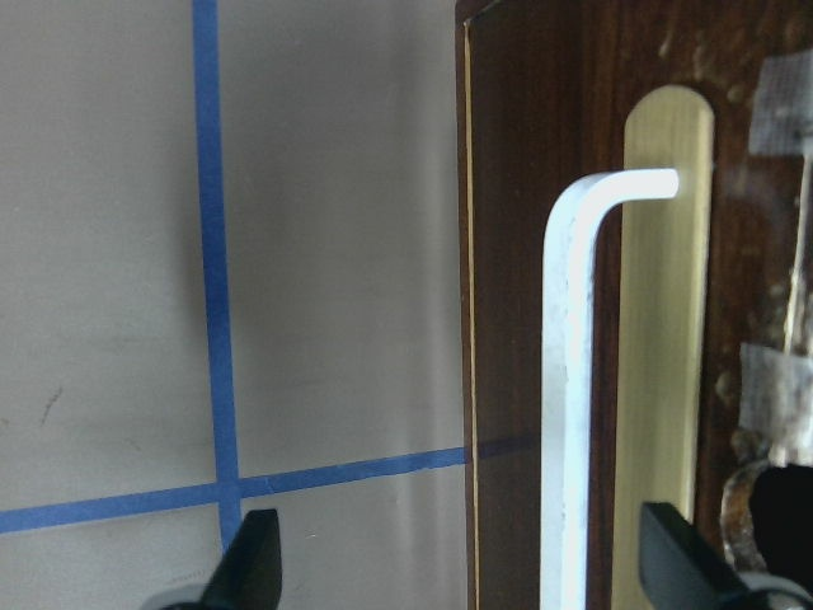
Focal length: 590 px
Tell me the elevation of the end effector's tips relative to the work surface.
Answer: 141 mm
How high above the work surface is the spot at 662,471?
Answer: 158 mm
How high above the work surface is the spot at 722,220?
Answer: 171 mm
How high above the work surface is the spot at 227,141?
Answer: 0 mm
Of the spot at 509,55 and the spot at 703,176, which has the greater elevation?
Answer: The spot at 703,176
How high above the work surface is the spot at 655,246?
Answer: 153 mm
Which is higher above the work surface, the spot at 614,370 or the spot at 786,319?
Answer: The spot at 786,319
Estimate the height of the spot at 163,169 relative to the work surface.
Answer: 0 mm
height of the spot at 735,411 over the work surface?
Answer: 178 mm
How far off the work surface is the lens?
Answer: 278 mm
